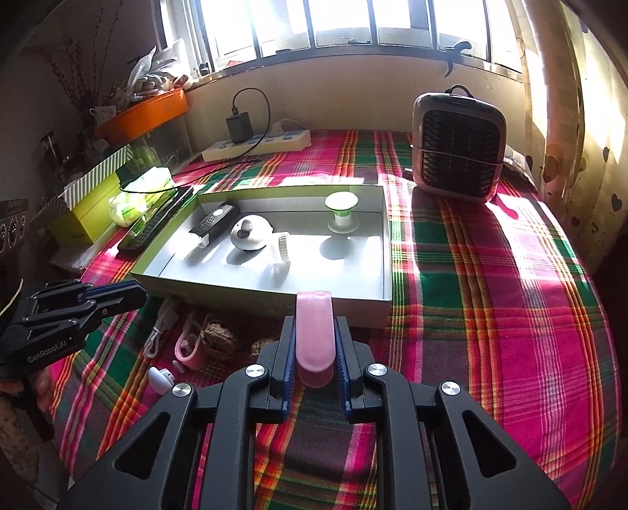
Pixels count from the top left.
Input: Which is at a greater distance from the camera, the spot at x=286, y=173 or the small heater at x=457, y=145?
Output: spot at x=286, y=173
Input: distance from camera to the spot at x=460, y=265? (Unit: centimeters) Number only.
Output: 19.5
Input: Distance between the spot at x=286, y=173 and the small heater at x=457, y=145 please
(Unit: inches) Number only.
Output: 10.2
